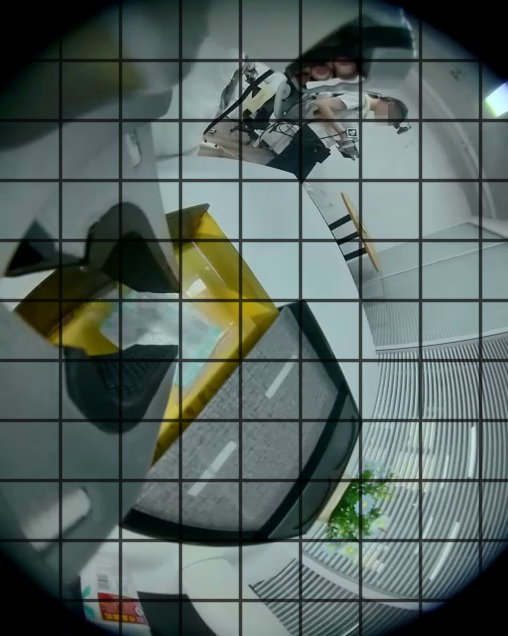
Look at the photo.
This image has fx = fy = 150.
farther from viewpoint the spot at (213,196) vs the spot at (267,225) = spot at (267,225)
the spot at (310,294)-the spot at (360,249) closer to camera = spot at (310,294)
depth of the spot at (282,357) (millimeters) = 125
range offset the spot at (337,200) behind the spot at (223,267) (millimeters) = 1889
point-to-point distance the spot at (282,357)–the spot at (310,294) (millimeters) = 193
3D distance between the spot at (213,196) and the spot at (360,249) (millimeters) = 1898
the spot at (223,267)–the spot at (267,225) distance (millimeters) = 149
